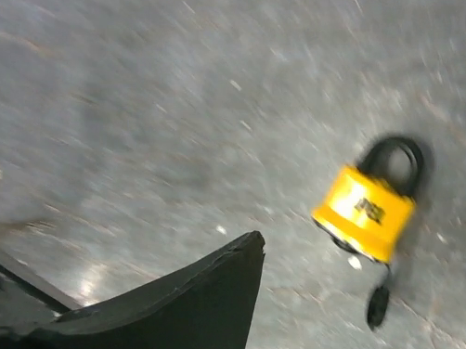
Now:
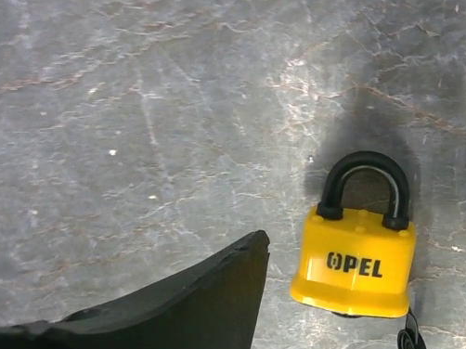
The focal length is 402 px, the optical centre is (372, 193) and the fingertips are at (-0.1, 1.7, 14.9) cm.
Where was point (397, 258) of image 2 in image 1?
[397, 214]
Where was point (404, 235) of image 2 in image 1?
[407, 200]
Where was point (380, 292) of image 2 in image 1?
[375, 236]
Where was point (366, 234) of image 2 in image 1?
[382, 188]
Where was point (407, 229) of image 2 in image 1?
[410, 198]
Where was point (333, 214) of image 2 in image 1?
[365, 169]
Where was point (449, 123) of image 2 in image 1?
out of view
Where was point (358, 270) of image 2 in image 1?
[366, 211]
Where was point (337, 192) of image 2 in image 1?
[371, 159]
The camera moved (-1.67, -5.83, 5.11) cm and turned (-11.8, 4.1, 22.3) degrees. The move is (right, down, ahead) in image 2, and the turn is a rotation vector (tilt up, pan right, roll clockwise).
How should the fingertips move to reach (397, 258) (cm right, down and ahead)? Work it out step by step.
Same point in image 1: (397, 214)
Lens distortion: small
Without the rotation = (397, 214) rotated by (11.8, -4.1, -22.3) degrees = (359, 127)
Parallax in y = 127 - 258 = -131 px
Pixels from centre = 127 - 193 = -66 px
Depth = (focal length × move down - pixels from centre × move ahead) / parallax = (402 × (-5.83) - (-66) × 5.11) / (-131) = (-2343.66 - (-337.26)) / (-131) = -2006.4 / (-131) = 15.3 cm
Right of the camera = (x - centre x) × depth / focal length = (397 - 372) × 15.3 / 402 = 1.0 cm
Down from the camera = (y - centre y) × depth / focal length = (258 - 193) × 15.3 / 402 = 2.5 cm
Offset = (right, down, depth) - fingertips = (1.0, 2.5, 15.3) - (-0.1, 1.7, 14.9) = (1.1, 0.8, 0.4) cm
If I closed now, would that point be between the fingertips? yes
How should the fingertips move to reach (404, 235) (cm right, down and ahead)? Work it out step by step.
Same point in image 1: (407, 200)
Lens distortion: small
Without the rotation = (407, 200) rotated by (11.8, -4.1, -22.3) degrees = (363, 110)
Parallax in y = 110 - 235 = -125 px
Pixels from centre = 110 - 193 = -83 px
Depth = (focal length × move down - pixels from centre × move ahead) / parallax = (402 × (-5.83) - (-83) × 5.11) / (-125) = (-2343.66 - (-424.13)) / (-125) = -1919.53 / (-125) = 15.4 cm
Right of the camera = (x - centre x) × depth / focal length = (404 - 372) × 15.4 / 402 = 1.2 cm
Down from the camera = (y - centre y) × depth / focal length = (235 - 193) × 15.4 / 402 = 1.6 cm
Offset = (right, down, depth) - fingertips = (1.2, 1.6, 15.4) - (-0.1, 1.7, 14.9) = (1.3, -0.1, 0.5) cm
If I closed now, would that point be between the fingertips? yes
